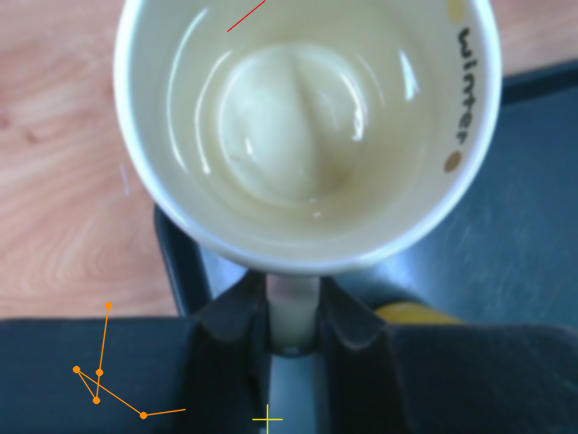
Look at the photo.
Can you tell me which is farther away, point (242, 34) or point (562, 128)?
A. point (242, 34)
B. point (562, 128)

B

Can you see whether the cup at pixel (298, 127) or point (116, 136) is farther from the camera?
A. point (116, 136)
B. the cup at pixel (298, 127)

A

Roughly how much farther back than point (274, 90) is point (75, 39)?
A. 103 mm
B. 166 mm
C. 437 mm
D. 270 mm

A

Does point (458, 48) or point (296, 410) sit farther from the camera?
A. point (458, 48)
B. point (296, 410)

B

